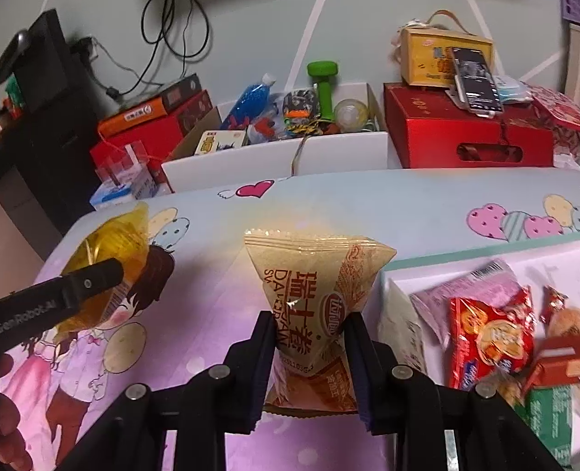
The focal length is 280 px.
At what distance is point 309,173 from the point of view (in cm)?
45.5

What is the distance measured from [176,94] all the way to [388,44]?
1.697 ft

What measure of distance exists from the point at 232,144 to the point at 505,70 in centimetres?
72.6

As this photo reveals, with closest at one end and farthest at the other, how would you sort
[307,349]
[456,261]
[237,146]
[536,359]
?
[307,349] < [536,359] < [456,261] < [237,146]

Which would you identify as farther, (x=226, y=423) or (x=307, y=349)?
(x=307, y=349)

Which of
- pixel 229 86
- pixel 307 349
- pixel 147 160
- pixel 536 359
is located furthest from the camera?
pixel 229 86

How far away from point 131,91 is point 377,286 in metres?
0.869

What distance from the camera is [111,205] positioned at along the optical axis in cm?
51.2

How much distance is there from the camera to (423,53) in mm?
446

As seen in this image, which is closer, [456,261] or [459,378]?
[459,378]

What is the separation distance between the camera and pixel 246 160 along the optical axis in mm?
456

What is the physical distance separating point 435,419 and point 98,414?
0.320m

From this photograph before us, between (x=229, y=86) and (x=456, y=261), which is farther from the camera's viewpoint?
(x=229, y=86)

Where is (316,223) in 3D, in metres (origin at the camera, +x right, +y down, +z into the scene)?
(0.032, -0.015, 0.338)

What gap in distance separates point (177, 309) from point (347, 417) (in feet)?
0.677

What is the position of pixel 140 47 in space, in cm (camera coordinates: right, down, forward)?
(-43.2, -53.3, 57.9)

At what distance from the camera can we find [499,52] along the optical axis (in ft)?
1.481

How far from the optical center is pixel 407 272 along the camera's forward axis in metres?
0.248

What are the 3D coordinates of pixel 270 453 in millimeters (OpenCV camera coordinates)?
(-17, 166, 167)

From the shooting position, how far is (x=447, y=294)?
0.194m

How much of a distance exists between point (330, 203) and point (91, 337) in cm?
35.8

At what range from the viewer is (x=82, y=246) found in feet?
0.488

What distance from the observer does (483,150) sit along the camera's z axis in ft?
1.300
